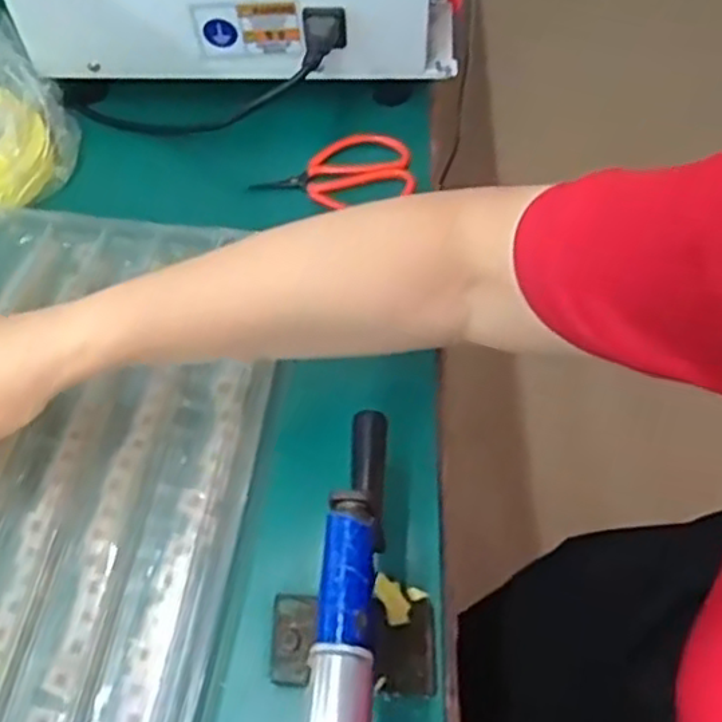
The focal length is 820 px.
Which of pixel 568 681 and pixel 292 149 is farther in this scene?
pixel 292 149

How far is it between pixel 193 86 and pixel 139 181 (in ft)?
0.295

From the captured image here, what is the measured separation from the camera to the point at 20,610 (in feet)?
1.399

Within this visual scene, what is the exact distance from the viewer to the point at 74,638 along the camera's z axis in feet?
1.375

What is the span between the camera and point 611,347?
0.355m

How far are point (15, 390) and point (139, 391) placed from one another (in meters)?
0.115

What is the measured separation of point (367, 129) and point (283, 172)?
0.265ft

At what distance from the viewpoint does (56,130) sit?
1.882 ft

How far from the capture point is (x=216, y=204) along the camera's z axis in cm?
65.6

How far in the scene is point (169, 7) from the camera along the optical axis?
53.1 centimetres

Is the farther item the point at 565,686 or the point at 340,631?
the point at 565,686

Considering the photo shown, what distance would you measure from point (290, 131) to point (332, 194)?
0.274ft

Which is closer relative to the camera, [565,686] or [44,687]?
[44,687]

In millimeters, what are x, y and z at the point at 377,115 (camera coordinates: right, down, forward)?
(12, -188, 606)

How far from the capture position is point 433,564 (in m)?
0.457

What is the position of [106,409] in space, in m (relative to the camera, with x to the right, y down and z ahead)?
(-0.151, 0.027, 0.483)

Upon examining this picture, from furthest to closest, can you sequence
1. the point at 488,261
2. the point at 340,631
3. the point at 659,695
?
1. the point at 659,695
2. the point at 488,261
3. the point at 340,631

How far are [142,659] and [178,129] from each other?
1.243 ft

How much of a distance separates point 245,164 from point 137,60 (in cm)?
11.6

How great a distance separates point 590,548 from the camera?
68.6 cm

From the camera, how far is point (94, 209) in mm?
638

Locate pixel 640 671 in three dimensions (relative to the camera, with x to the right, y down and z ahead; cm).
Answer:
(16.7, 18.3, 54.9)

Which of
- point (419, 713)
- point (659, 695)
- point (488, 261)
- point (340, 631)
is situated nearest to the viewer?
point (340, 631)
